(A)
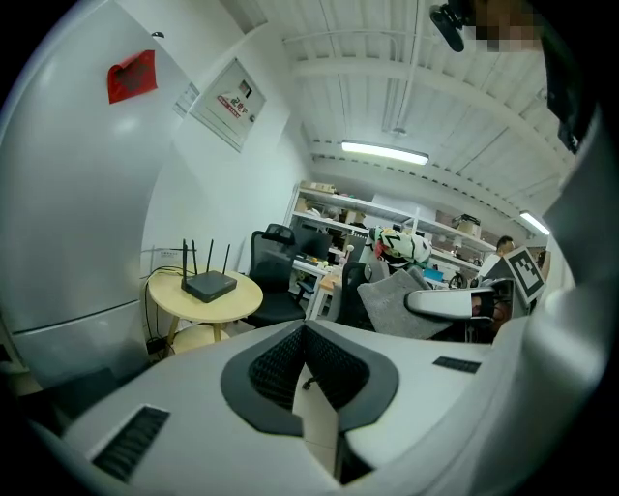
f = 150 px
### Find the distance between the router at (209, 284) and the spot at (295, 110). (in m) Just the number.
2.57

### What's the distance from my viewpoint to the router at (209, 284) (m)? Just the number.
0.60

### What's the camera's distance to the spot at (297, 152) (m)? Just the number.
2.30

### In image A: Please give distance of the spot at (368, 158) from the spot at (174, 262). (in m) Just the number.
3.37

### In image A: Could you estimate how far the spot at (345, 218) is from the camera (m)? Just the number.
2.77

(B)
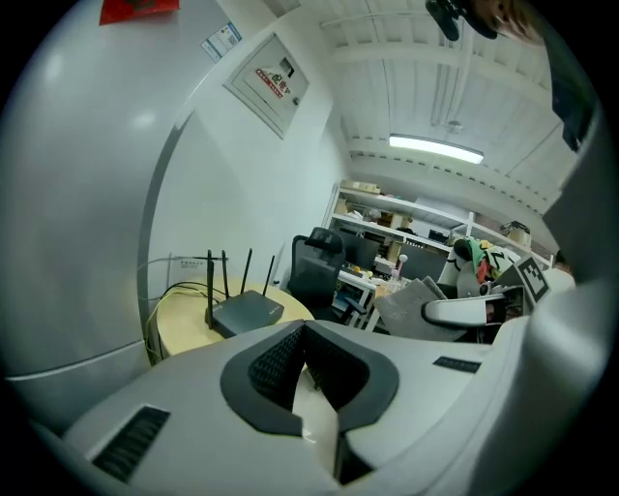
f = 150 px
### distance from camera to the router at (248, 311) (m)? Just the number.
0.45

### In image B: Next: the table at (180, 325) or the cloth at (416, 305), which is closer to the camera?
cloth

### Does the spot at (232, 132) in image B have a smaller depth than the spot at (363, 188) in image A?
Yes

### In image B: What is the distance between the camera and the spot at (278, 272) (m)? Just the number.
1.27

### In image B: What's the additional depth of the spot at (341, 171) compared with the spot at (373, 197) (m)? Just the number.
0.45

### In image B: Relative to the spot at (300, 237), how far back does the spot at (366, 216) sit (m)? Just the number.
1.33

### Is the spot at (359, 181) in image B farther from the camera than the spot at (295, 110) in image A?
Yes

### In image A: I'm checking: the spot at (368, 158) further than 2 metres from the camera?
Yes

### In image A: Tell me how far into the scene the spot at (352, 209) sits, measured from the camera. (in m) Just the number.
2.89

